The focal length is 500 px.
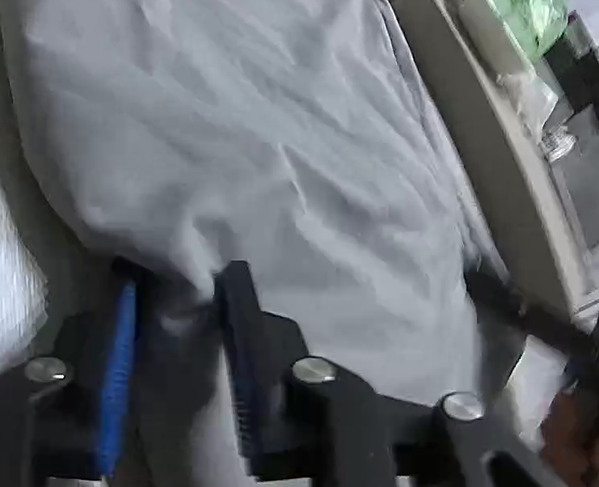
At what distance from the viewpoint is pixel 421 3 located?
1.676 ft

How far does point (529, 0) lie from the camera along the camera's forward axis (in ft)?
1.664

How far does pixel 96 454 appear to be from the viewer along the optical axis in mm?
67

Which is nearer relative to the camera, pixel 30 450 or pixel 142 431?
pixel 30 450

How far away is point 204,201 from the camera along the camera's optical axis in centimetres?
13.9

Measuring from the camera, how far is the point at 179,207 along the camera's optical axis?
0.130 m

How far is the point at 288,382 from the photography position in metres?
0.086

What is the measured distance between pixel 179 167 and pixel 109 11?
0.059 meters

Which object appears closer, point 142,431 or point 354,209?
point 142,431

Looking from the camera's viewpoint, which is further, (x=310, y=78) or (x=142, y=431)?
(x=310, y=78)

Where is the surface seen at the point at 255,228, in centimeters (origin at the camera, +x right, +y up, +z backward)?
(-1.3, 0.5, -15.2)

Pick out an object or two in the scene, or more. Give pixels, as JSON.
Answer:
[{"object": "shelf clutter", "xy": [541, 58]}]

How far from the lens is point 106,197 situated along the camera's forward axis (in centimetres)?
11.9

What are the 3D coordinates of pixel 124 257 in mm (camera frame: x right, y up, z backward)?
(-44, -4, -120)

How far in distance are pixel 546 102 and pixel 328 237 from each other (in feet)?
1.845

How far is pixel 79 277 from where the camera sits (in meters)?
0.134

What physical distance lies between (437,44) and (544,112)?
0.717ft

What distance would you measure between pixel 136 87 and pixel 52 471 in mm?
112
